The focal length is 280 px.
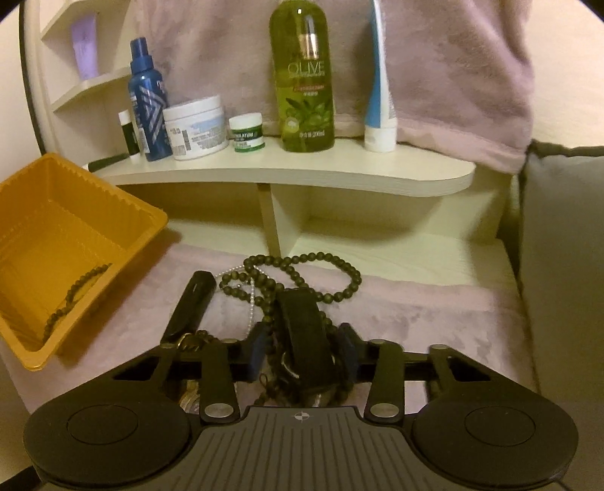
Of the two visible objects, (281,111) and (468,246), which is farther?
(468,246)

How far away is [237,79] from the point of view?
24.1cm

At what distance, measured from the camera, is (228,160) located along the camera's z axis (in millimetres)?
238

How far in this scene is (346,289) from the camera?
0.769ft

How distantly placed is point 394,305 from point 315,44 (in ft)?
0.712

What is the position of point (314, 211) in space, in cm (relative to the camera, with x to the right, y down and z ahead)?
(1.7, -5.7, 32.8)

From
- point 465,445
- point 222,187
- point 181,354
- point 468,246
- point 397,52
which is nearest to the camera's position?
point 465,445

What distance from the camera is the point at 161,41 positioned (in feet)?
0.741

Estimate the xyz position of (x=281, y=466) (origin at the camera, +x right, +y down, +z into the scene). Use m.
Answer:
(-0.003, 0.037, 0.041)

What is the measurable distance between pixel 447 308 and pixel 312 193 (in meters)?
0.191

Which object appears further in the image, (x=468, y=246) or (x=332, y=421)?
(x=468, y=246)

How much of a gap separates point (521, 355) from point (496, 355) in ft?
0.078

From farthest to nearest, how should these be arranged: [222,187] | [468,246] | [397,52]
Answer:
[222,187]
[468,246]
[397,52]

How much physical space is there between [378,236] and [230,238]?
16.8 centimetres

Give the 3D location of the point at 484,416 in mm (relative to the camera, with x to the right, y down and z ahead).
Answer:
(42, 35, 47)

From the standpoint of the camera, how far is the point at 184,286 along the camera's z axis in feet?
0.836

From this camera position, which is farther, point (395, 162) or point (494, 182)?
point (494, 182)

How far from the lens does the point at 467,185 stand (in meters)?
0.186

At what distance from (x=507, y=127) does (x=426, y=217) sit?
13.6cm

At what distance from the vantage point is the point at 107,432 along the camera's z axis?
0.041 metres

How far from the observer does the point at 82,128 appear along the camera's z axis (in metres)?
0.303

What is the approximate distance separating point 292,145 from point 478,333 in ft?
0.705

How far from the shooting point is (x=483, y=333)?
0.179m
